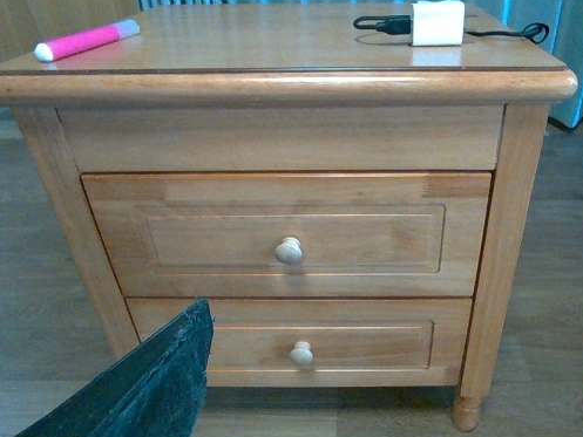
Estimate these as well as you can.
Q1. Suppose a grasp at the current spot misses the pale round knob located at (290, 254). Seen from the camera, which side of the empty grasp is the pale round knob located at (290, 254) on, right or left?
A1. left

Q2. In this photo, which edge of the pink marker located at (60, 48) faces toward the pale round knob located at (290, 254): left or right?
A2. right

Q3. Scrolling through this picture from its lower end, which of the pale round knob located at (290, 254) or the pink marker located at (60, 48) do you come across first?
A3. the pale round knob

